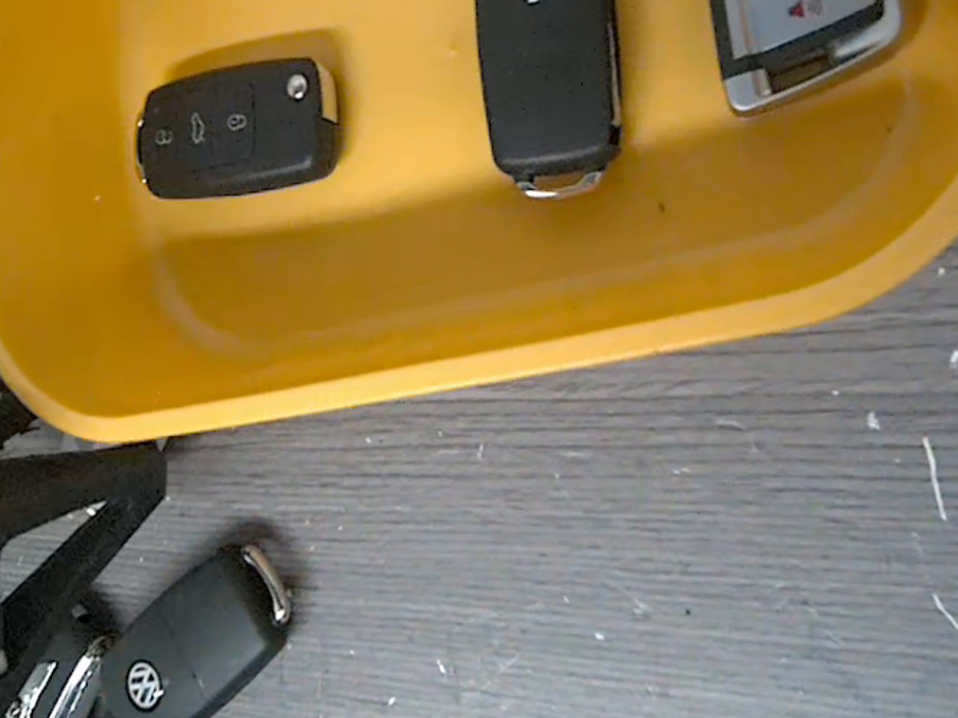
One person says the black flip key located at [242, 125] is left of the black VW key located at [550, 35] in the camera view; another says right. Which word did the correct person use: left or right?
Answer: Left
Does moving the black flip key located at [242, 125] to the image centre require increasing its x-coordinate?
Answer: Yes
